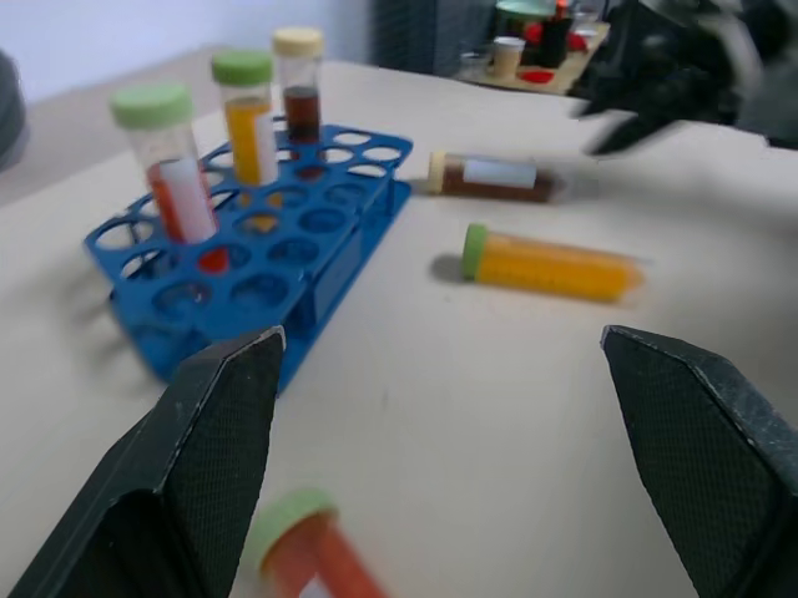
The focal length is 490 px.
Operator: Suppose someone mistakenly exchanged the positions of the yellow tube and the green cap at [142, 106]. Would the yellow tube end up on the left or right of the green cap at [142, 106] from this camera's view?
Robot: Left
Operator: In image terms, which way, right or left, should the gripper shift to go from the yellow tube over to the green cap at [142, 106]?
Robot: Left
